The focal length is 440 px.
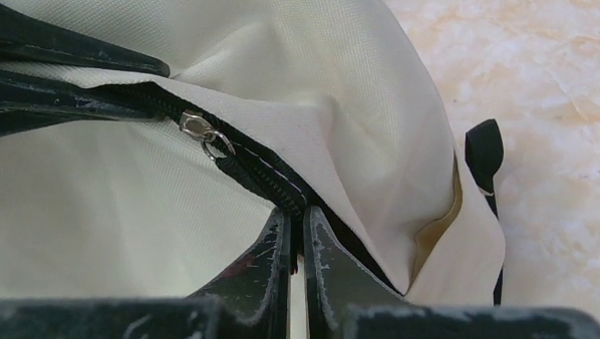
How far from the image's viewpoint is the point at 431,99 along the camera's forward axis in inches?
7.28

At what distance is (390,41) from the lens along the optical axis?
0.163 meters

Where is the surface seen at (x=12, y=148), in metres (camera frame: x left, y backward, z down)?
(0.126, -0.193, -0.009)

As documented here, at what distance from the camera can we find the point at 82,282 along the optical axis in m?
0.232

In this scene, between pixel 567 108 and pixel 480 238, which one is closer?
pixel 480 238

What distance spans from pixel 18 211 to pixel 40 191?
0.013 metres

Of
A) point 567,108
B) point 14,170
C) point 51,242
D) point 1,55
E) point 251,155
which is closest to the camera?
point 1,55

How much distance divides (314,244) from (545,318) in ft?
0.248

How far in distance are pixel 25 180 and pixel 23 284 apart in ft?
0.176

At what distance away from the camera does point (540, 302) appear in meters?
0.352

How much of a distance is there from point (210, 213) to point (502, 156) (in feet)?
0.977

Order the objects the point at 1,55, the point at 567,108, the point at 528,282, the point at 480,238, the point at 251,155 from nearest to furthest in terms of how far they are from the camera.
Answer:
the point at 1,55, the point at 251,155, the point at 480,238, the point at 528,282, the point at 567,108

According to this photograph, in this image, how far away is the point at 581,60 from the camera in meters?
0.428

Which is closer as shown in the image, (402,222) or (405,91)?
(405,91)

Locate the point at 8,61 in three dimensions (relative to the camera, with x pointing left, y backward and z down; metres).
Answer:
(0.077, -0.116, -0.029)

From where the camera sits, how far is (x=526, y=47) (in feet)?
1.509

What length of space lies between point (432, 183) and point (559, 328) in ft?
0.570

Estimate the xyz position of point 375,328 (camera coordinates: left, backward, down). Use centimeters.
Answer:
(-0.6, -3.2, 1.2)

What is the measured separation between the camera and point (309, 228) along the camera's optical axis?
0.119m

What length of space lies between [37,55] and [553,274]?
389 mm

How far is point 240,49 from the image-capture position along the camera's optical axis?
0.521 feet

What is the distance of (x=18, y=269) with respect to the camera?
0.213 meters

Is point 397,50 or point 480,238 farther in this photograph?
point 480,238
